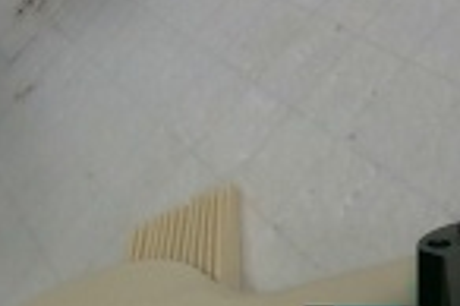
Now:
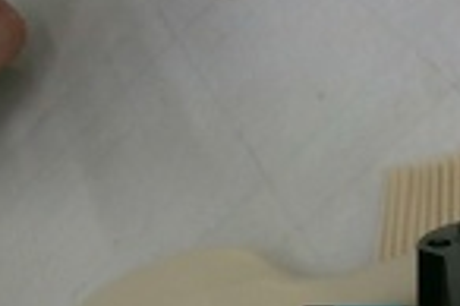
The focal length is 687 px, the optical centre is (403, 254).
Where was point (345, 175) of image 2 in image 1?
[104, 238]
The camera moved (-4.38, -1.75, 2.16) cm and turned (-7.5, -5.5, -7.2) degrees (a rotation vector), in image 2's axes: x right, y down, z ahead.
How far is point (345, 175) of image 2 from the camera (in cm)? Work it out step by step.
In image 1: (104, 238)
Lens distortion: small
Without the rotation = (104, 238) rotated by (7.5, 5.5, 7.2) degrees = (185, 117)
Disparity in x = 185 - 345 = -160 px
Pixels from centre = 185 - 403 = -218 px
Depth = (focal length * move right - pixels from centre * move ahead) / disparity = (687 * (-4.38) - (-218) * 2.16) / (-160) = (-3009.06 - (-470.88)) / (-160) = -2538.18 / (-160) = 15.9 cm
